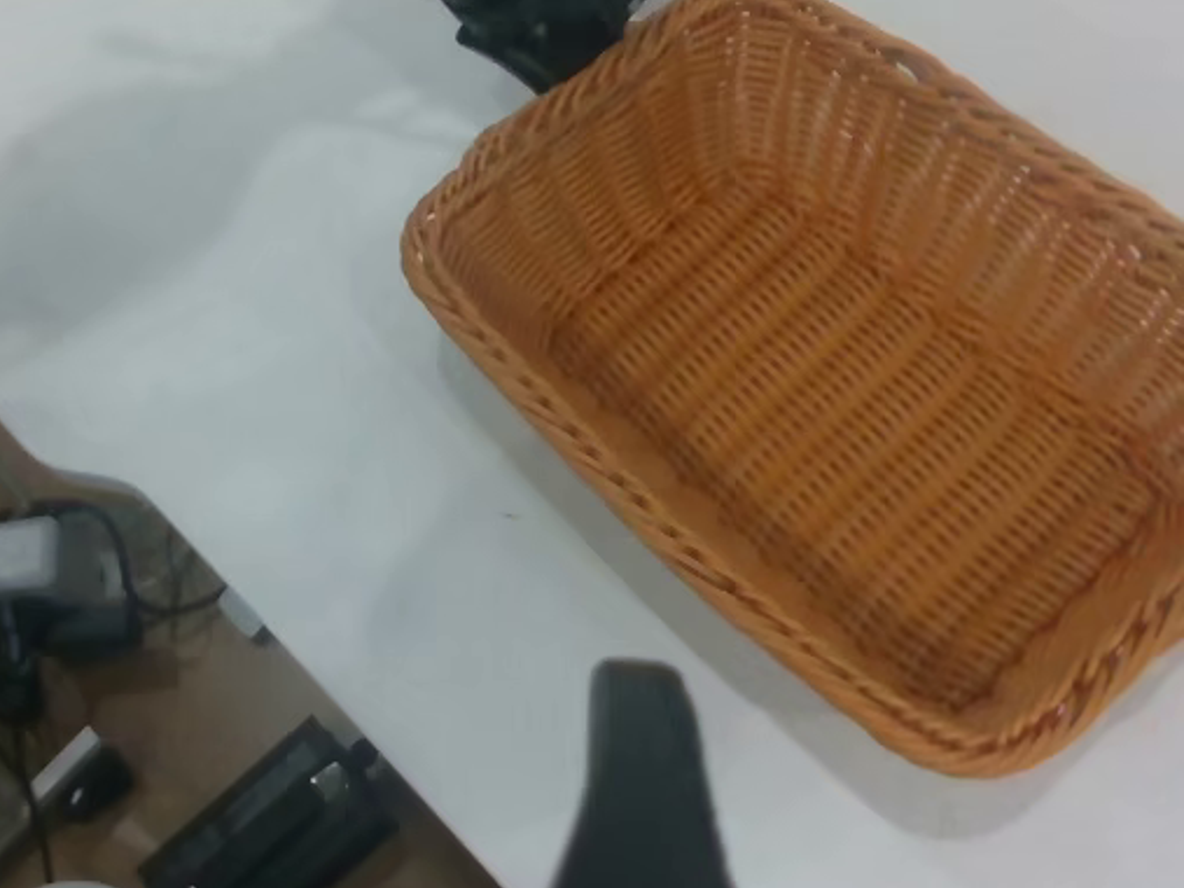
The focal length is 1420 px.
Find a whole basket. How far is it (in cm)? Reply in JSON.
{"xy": [837, 347], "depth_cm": 57.4}
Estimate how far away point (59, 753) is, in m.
1.451
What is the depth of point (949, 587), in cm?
51.9
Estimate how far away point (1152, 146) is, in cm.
59.4
